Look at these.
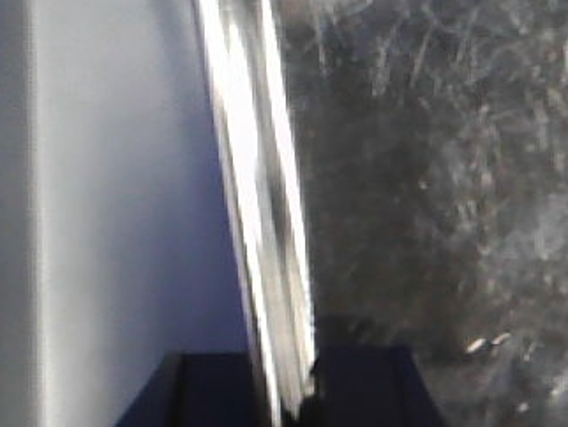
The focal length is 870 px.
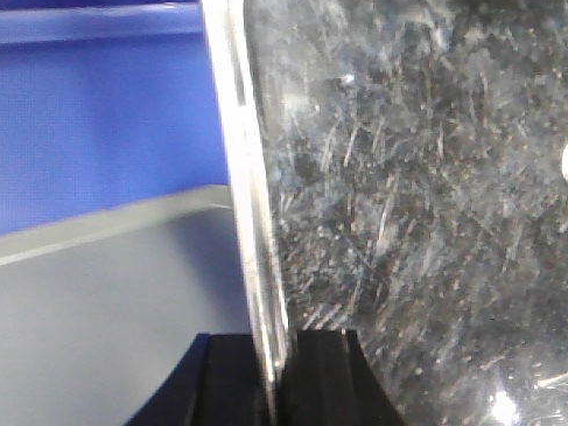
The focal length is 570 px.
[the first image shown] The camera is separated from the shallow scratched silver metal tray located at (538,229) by eighteen centimetres.
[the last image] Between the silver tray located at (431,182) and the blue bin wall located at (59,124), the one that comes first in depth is the silver tray.
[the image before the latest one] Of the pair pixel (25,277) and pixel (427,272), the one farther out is pixel (25,277).
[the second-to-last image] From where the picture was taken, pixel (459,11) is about twenty centimetres away.
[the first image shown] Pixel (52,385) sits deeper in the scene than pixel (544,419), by five centimetres.
